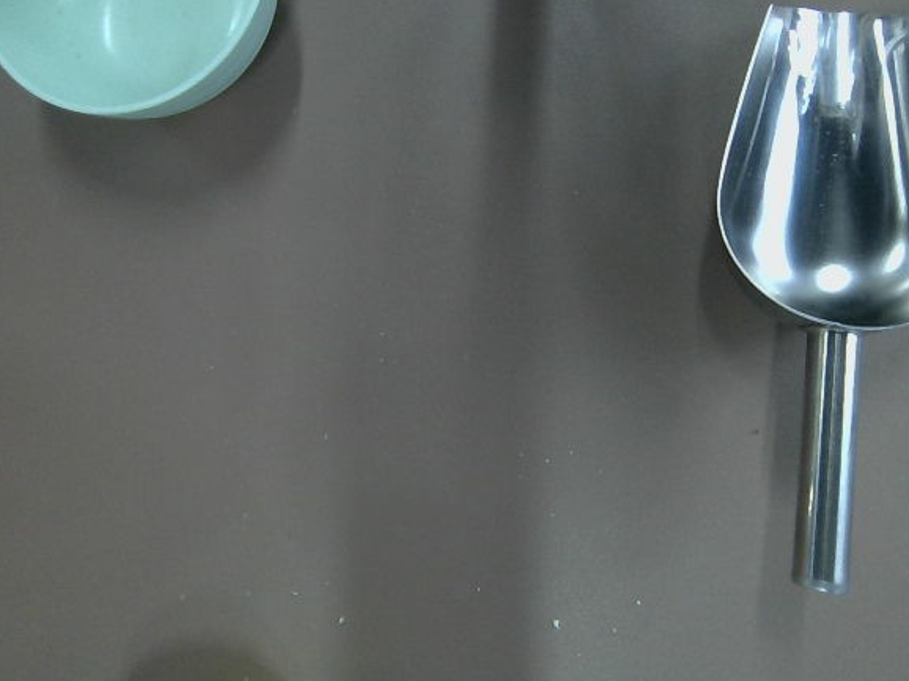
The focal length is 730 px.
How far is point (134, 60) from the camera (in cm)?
35.3
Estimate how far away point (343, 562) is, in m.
0.334
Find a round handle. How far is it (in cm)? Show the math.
Pixel: (828, 461)
Edges: (820, 589), (832, 330)
Size in pixels = √((832 − 820)² + (589 − 330)²) = 259 px
True size ≈ 9.3 cm
Distance = focal length × true size ÷ size in pixels = 730 × 9.3 ÷ 259 = 26.2 cm
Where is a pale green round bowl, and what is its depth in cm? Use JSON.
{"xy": [121, 13], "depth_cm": 35.4}
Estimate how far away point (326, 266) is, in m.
0.343
